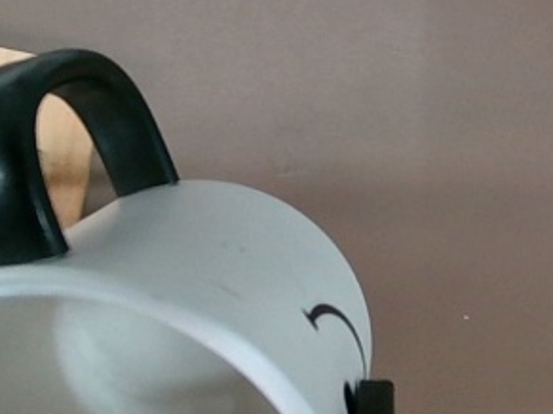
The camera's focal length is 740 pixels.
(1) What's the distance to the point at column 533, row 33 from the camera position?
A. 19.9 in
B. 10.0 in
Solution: A
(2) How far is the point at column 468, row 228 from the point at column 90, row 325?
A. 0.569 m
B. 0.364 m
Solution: B
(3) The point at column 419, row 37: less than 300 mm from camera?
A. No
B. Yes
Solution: A
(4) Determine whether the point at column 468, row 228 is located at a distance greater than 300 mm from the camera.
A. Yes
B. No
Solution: A
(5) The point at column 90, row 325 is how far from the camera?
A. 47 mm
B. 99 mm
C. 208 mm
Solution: C
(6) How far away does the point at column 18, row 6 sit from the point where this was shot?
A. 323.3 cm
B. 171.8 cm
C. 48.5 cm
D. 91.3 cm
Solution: C
